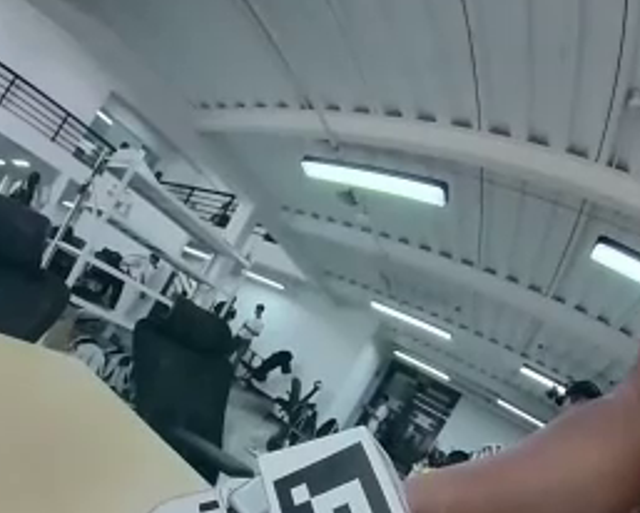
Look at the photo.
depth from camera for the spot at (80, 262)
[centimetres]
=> Somewhere near 256.6 centimetres.
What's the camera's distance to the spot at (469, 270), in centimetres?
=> It's roughly 426.4 centimetres from the lens.
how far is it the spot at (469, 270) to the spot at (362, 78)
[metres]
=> Roughly 2.404 metres in a straight line.
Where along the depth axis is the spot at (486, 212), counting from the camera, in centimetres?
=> Roughly 335.1 centimetres from the viewpoint.
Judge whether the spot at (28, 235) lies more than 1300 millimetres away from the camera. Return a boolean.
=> False
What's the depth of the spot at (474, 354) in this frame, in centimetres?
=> Somewhere near 498.2 centimetres.
